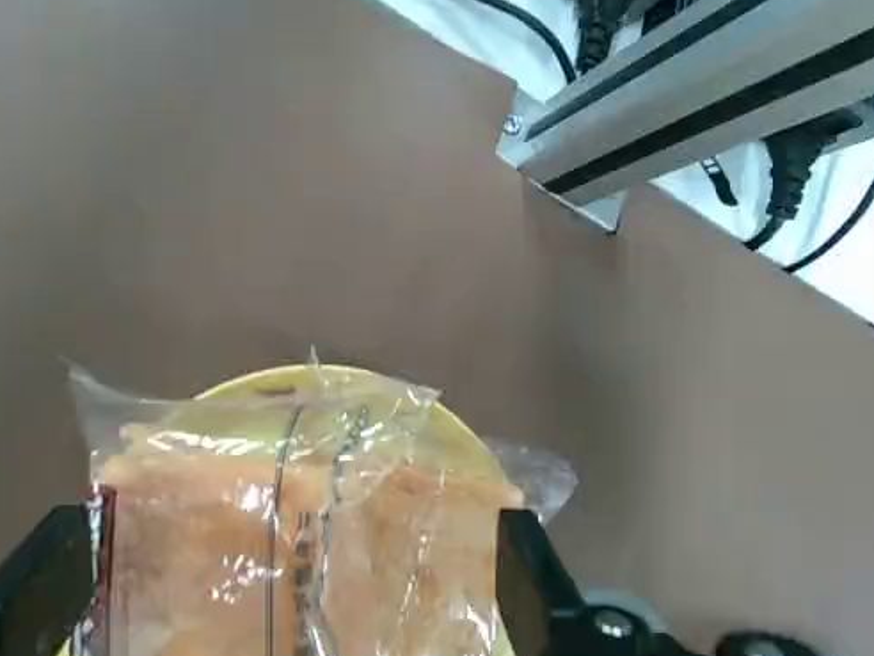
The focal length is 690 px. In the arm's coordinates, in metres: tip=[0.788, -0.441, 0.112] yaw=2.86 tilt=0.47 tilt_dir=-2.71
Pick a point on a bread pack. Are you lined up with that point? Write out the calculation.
Bread pack: pixel (295, 525)
Where the gripper would land: (271, 504)
Offset right in the image ~ 0.007 m
Offset up in the image ~ -0.005 m
Image right, in the arm's axes = (cos(yaw), sin(yaw)) = (cos(2.86), sin(2.86)) = (-0.961, 0.278)
Image up, in the arm's axes = (-sin(yaw), cos(yaw)) = (-0.278, -0.961)
Move = offset right * image right + offset up * image up = 0.007 * (-0.961, 0.278) + (-0.005) * (-0.278, -0.961) = (-0.005, 0.007) m
Goal = tip + move = (0.788, -0.441) + (-0.005, 0.007) = (0.783, -0.434) m
Distance to move = sqrt((-0.005)**2 + 0.007**2) = 0.009 m
Lined up (within 0.02 m)? 0.009 < 0.02, so yes
